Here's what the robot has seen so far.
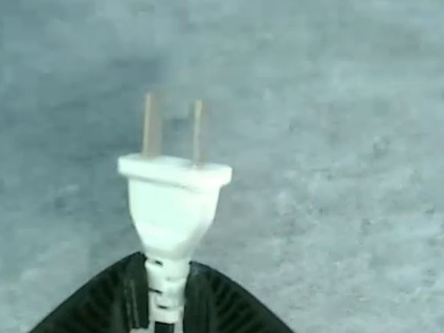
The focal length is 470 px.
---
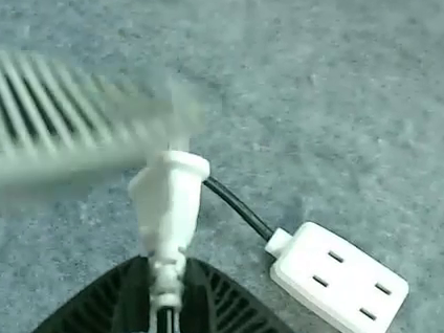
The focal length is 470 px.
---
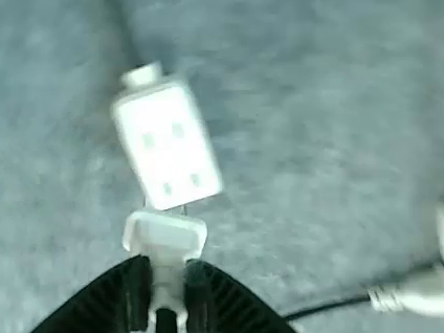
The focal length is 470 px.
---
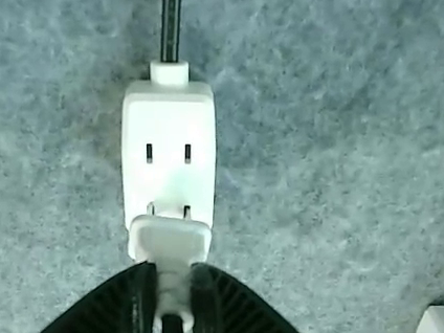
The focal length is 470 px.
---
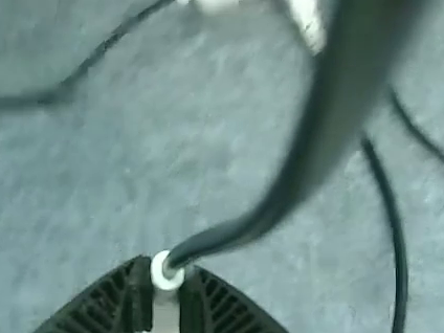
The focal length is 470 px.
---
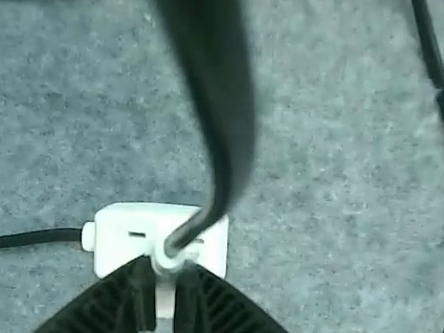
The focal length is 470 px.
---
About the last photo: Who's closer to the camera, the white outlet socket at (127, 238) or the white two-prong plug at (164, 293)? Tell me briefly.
the white two-prong plug
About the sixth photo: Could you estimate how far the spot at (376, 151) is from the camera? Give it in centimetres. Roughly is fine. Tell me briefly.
I'd estimate 17 centimeters.
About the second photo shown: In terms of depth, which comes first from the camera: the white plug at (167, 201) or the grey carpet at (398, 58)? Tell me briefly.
The white plug, by the look of it.
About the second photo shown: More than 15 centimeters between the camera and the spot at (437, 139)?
yes
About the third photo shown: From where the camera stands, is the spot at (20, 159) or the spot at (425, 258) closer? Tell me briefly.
The spot at (20, 159) is nearer the lens.
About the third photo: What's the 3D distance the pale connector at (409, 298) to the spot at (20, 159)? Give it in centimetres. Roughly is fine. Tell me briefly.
~19 centimeters
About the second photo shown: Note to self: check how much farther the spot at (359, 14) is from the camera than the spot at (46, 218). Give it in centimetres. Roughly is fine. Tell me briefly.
Around 4 centimeters, I think.
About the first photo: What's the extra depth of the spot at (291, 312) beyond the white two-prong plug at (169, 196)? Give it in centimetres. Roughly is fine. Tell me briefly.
By about 4 centimeters.
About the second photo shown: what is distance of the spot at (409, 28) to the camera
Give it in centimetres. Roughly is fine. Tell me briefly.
Estimated at 25 centimeters.
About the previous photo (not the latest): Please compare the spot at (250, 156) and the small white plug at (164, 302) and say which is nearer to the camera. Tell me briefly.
The closer one is the small white plug at (164, 302).
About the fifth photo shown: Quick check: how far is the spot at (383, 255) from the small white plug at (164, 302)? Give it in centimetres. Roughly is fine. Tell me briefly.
12 centimeters
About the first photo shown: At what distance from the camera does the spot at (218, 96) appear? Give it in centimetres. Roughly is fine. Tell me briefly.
It's 12 centimeters away.
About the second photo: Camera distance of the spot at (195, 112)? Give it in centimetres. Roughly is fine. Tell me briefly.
24 centimeters.
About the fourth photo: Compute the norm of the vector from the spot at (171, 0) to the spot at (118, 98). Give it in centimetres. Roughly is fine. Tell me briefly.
approx 3 centimeters
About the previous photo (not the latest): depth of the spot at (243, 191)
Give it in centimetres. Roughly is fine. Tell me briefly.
22 centimeters.
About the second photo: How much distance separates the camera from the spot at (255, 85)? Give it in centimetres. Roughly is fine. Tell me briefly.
That's 24 centimeters.
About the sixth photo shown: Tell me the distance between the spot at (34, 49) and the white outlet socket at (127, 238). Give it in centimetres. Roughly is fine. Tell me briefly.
About 8 centimeters, straight-line.
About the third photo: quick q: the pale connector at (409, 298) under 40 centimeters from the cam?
yes
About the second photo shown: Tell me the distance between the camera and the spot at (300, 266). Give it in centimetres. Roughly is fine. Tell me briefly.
Approximately 19 centimeters.
